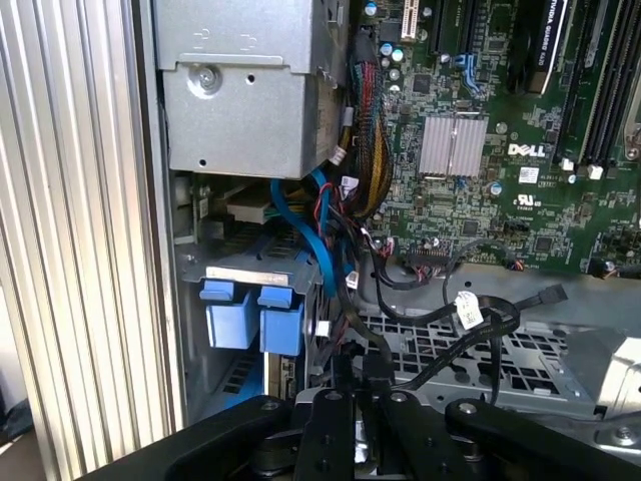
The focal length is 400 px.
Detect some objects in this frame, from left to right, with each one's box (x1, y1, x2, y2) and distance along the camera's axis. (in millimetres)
1. silver metal power supply: [156, 0, 349, 178], 165 mm
2. blue plastic drive latch: [199, 280, 234, 302], 203 mm
3. blue plastic drive latch: [205, 289, 260, 350], 214 mm
4. blue plastic drive latch: [258, 287, 304, 356], 208 mm
5. black cable: [329, 203, 361, 260], 252 mm
6. black cable: [334, 242, 393, 363], 234 mm
7. multicolored wire bundle: [347, 32, 393, 219], 230 mm
8. green motherboard: [362, 0, 641, 274], 291 mm
9. black cable: [373, 256, 430, 291], 332 mm
10. silver heatsink: [419, 116, 488, 176], 288 mm
11. black cable: [442, 238, 516, 305], 314 mm
12. black cable: [489, 312, 503, 406], 270 mm
13. black cable: [516, 285, 568, 311], 317 mm

